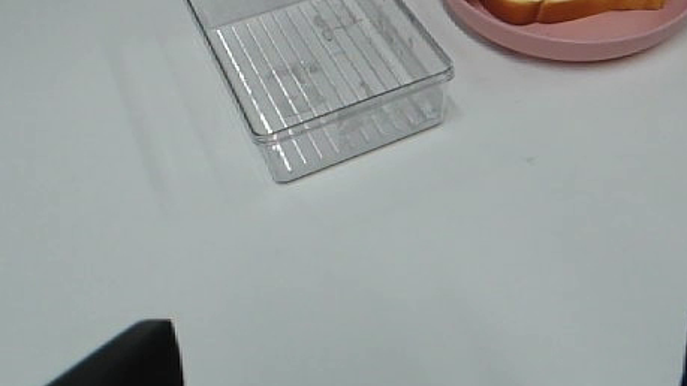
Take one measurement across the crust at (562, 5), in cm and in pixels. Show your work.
Real size ≈ 13.5 cm
Opposite edges: (483, 4), (660, 7)
Apparent size = √((660 − 483)² + (7 − 4)²) = 177 px
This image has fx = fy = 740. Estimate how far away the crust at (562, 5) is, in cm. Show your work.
Distance from the camera = focal length × real size / apparent size = 740 × 13.5 / 177 = 56.4 cm
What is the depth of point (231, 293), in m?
0.41
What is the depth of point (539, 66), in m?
0.54
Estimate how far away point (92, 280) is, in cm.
42.2
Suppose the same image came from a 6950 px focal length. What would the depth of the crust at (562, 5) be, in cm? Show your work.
Distance from the camera = focal length × real size / apparent size = 6950 × 13.5 / 177 = 530.1 cm
